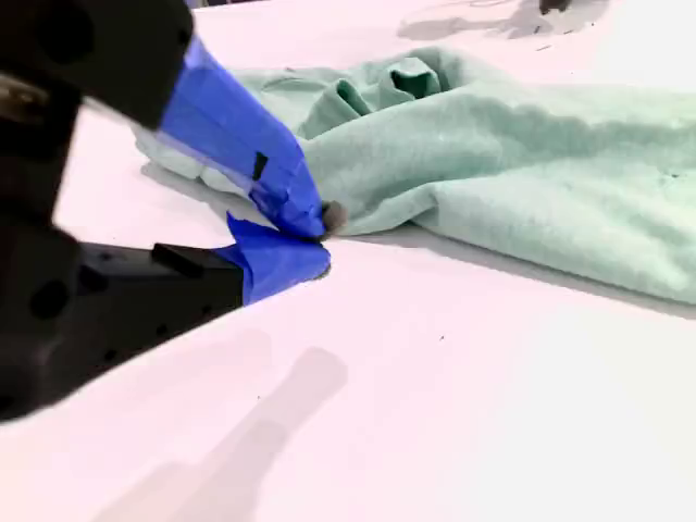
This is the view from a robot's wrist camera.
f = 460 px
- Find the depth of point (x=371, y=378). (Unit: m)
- Approximately 0.166 metres.
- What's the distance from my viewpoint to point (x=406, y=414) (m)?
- Approximately 0.151 metres.
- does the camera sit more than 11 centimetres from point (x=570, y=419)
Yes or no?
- Yes.
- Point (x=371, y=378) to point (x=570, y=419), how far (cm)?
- Approximately 6.5 centimetres.
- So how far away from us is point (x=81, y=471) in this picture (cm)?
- Approximately 14.2 centimetres.
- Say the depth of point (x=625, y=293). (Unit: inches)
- Approximately 7.9 inches.
